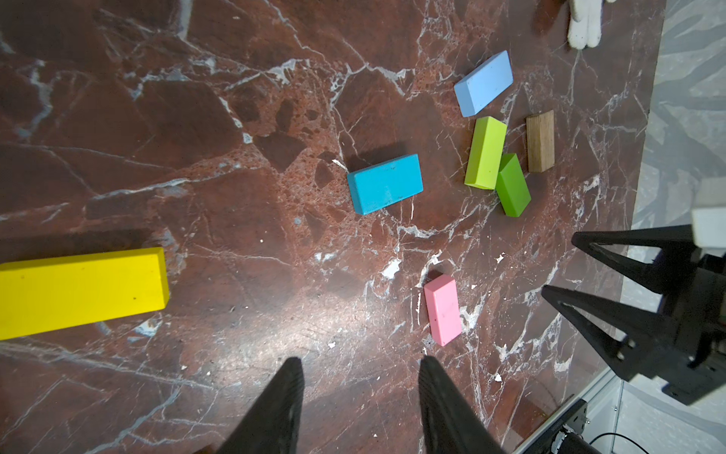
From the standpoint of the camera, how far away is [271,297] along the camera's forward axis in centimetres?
18.1

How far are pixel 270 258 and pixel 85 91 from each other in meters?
0.12

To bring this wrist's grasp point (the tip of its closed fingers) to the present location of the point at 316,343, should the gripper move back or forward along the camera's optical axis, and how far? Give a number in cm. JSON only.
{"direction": "forward", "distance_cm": 10.9}

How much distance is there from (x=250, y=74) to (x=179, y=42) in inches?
1.43

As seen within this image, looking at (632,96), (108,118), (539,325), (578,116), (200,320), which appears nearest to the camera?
(108,118)

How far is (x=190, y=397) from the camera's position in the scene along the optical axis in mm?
166

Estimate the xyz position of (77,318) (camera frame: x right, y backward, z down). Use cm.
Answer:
(-13.8, -12.3, 4.2)

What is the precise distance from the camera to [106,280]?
0.413 feet

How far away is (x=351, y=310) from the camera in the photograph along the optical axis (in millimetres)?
215

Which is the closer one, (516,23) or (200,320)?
(200,320)

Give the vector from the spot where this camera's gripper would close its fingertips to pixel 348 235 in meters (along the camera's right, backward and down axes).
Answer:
(-0.010, -0.109, -0.043)

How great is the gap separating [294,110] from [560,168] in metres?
0.35

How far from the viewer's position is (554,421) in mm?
444

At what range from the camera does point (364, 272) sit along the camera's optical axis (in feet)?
0.71

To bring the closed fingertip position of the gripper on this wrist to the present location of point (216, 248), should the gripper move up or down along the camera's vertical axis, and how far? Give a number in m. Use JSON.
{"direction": "up", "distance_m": 0.037}

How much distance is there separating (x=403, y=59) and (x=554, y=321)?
1.390 feet

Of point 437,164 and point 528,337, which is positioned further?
point 528,337

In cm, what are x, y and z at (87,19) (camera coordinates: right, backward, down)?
(-13.0, -12.0, -9.2)

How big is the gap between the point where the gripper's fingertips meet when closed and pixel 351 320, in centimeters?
12.4

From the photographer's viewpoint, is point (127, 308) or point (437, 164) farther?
point (437, 164)

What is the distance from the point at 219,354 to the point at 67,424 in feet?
0.25

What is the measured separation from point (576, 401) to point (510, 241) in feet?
1.35

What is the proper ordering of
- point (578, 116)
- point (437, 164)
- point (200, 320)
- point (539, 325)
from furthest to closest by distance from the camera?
point (539, 325)
point (578, 116)
point (437, 164)
point (200, 320)

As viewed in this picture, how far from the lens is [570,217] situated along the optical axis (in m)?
0.37

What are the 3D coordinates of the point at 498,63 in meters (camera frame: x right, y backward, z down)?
(0.126, -0.233, -0.139)

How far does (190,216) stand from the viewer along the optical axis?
0.15 m

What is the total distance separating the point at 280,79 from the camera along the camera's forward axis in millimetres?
163
